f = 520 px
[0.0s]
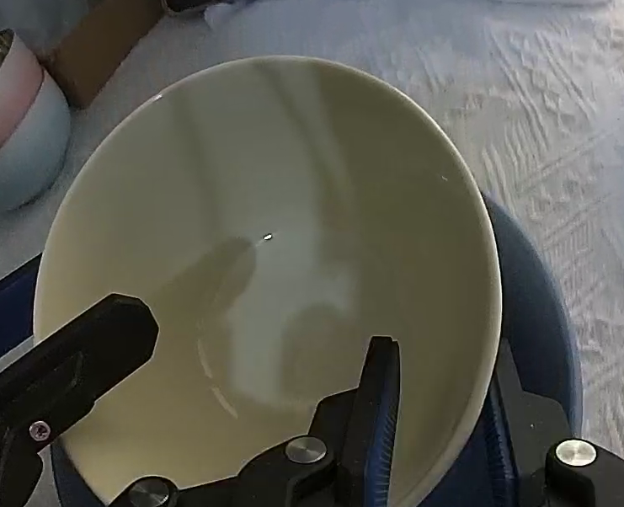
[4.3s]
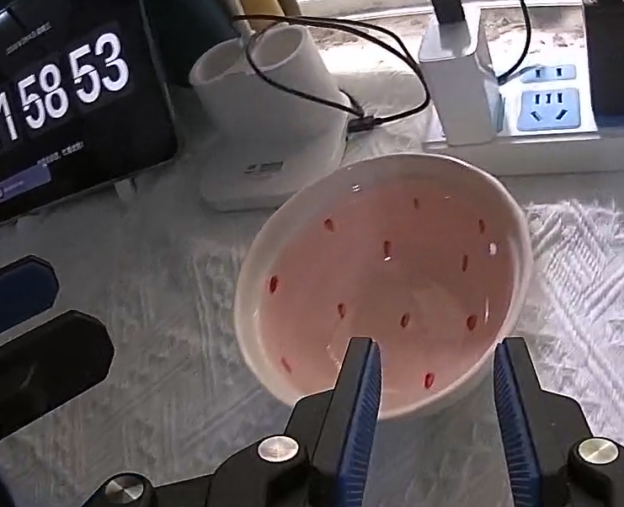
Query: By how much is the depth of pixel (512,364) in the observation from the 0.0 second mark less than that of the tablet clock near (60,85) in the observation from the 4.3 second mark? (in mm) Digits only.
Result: 276
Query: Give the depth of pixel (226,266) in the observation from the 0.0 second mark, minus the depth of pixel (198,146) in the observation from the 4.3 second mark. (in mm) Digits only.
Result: -226
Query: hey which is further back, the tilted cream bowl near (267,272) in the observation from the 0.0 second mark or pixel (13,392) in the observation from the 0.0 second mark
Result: tilted cream bowl near (267,272) in the observation from the 0.0 second mark
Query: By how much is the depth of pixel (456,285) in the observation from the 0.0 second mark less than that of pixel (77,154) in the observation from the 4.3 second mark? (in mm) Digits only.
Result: 278
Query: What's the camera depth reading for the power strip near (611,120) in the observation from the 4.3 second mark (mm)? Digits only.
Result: 221
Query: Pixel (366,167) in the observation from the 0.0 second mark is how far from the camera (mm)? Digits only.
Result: 141
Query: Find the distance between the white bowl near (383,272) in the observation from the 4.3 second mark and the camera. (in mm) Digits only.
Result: 252
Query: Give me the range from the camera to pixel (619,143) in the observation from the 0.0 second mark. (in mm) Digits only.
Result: 219
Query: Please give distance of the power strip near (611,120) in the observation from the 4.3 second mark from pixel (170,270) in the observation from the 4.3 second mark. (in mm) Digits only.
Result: 276
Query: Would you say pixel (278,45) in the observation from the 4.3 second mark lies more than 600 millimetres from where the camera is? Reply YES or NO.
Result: NO
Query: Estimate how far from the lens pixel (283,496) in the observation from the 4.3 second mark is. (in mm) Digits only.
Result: 75
